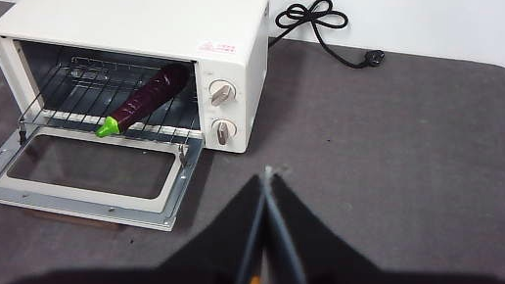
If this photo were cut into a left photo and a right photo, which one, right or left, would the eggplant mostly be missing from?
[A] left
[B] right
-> B
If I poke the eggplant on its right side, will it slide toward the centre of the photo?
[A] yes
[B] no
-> B
